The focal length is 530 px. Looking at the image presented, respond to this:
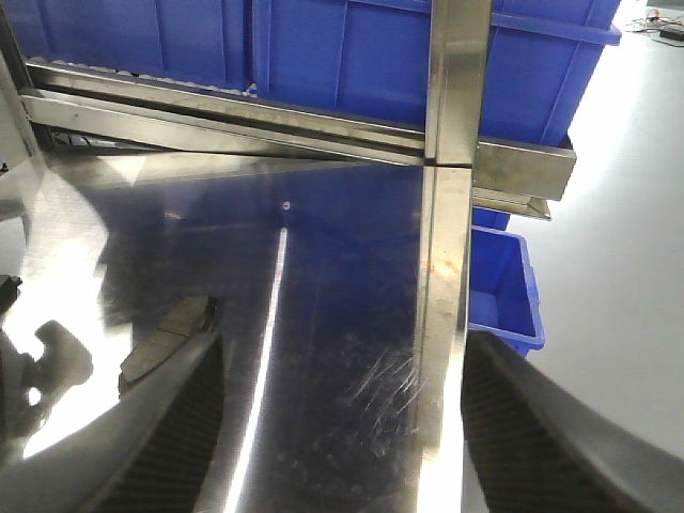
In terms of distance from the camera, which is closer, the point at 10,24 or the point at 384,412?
the point at 384,412

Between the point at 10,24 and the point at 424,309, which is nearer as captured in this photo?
the point at 424,309

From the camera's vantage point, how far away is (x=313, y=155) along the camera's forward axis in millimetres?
726

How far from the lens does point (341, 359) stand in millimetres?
418

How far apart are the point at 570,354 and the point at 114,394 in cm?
128.1

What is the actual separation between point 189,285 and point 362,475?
0.249m

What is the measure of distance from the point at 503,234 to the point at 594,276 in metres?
0.552

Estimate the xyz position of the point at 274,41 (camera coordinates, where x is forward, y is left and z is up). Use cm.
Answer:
(74.0, 9.4, 27.6)

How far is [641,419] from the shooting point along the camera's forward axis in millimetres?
1247

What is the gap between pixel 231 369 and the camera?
1.359 ft

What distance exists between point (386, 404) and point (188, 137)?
19.86 inches

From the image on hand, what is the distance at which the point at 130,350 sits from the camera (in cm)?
43.3

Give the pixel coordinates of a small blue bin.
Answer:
(502,288)

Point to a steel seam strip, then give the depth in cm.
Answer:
[441,298], 46.9 cm

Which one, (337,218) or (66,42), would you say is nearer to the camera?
(337,218)

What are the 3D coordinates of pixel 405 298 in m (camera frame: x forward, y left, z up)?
(0.473, -0.057, -0.054)

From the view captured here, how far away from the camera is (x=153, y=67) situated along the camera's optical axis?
2.740 feet

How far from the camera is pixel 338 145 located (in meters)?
0.727

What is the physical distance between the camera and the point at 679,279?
5.254 feet
